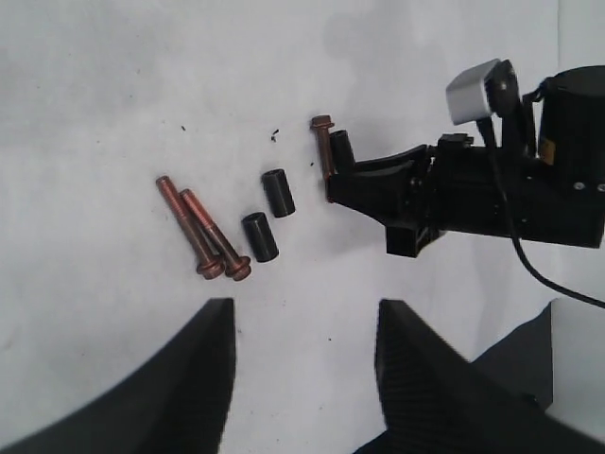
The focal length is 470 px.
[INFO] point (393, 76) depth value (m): 0.44
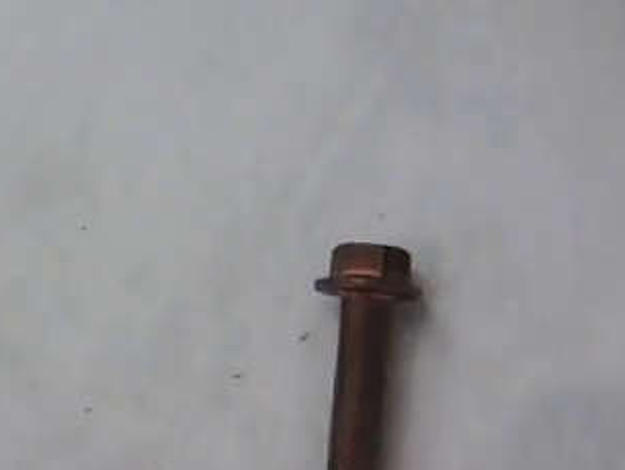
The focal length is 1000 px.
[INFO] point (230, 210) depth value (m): 0.22
